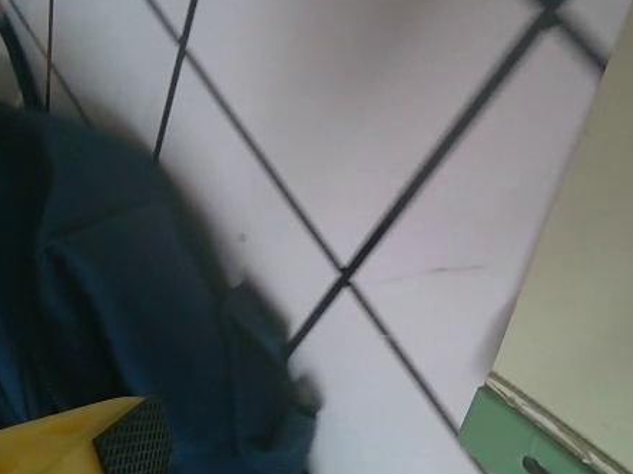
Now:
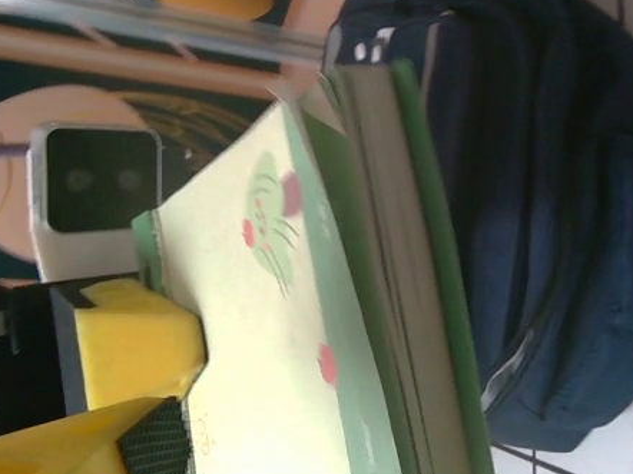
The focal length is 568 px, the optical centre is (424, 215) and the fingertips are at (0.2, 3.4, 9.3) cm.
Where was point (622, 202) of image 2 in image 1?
[100, 307]
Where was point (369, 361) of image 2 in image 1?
out of view
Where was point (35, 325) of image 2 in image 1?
out of view
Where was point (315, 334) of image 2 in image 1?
out of view
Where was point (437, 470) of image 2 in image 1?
out of view
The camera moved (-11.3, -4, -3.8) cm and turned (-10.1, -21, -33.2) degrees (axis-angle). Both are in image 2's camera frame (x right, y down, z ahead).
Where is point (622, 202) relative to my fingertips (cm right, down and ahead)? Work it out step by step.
Same point in image 1: (100, 307)
Lens distortion: small
Corrected for the turn = (100, 307) rotated by (10.1, 21, 33.2) degrees = (355, 90)
Parallax in x = 355 - 622 = -267 px
Pixels from centre = 355 - 424 = -69 px
Depth = (focal length × move right - pixels from centre × move ahead) / parallax = (568 × (-11.3) - (-69) × (-3.8)) / (-267) = (-6418.4 - 262.2) / (-267) = -6680.6 / (-267) = 25.0 cm
Right of the camera = (x - centre x) × depth / focal length = (622 - 424) × 25.0 / 568 = 8.7 cm
Down from the camera = (y - centre y) × depth / focal length = (202 - 215) × 25.0 / 568 = -0.6 cm
From the fingertips = (right, down, depth) - fingertips = (8.7, -0.6, 25.0) - (0.2, 3.4, 9.3) = (8.5, -4.0, 15.7) cm
If I closed now, would that point be between the fingertips? no
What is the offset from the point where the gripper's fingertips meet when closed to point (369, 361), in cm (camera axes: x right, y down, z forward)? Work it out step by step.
Same point in image 1: out of view, so can't triangulate
Depth by eye ≈ 9.3 cm
Right of the camera = (x - centre x) × depth / focal length = (369 - 424) × 9.3 / 568 = -0.9 cm
Down from the camera = (y - centre y) × depth / focal length = (361 - 215) × 9.3 / 568 = 2.4 cm
From the fingertips = (right, down, depth) - fingertips = (-0.9, 2.4, 9.3) - (0.2, 3.4, 9.3) = (-1.1, -1.0, 0.0) cm
If I closed now, would that point be between the fingertips? yes
